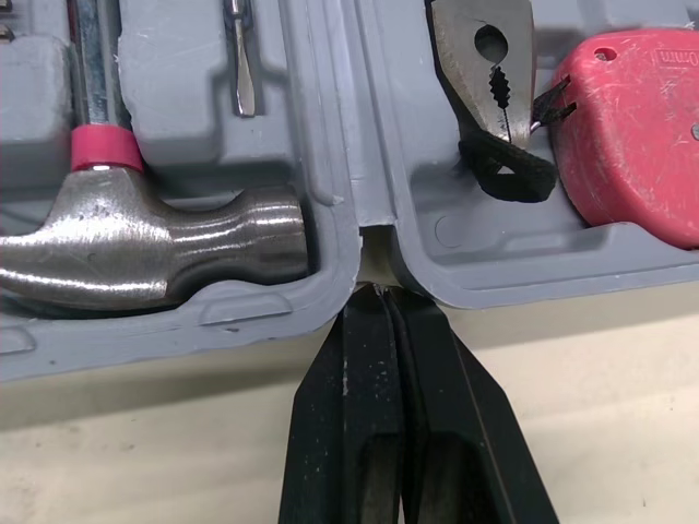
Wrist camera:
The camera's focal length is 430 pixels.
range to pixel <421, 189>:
10cm
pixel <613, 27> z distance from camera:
12cm
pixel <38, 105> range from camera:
9cm
